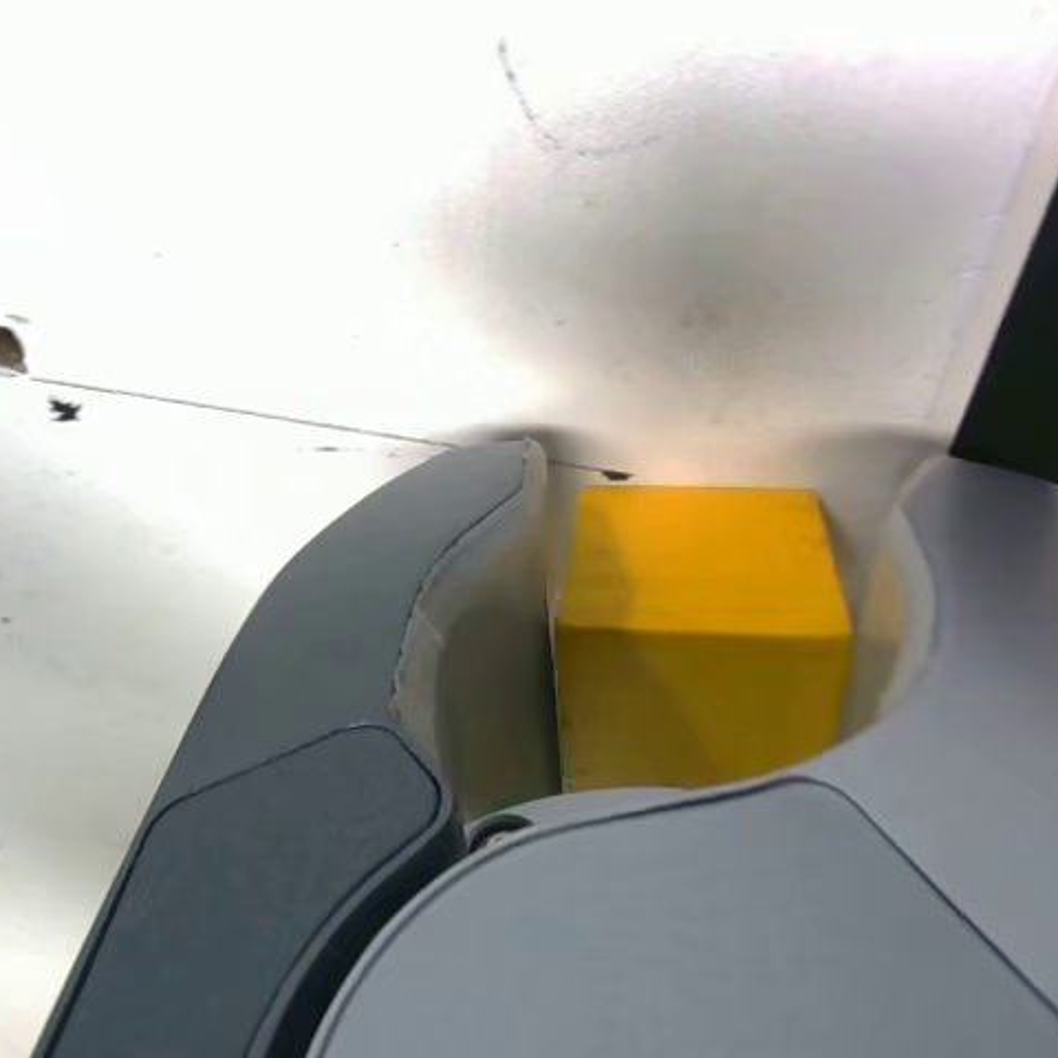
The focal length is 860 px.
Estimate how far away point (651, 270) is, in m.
0.130
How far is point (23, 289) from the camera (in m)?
0.146
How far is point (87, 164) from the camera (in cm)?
13.3
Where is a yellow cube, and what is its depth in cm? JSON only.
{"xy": [704, 618], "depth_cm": 11.9}
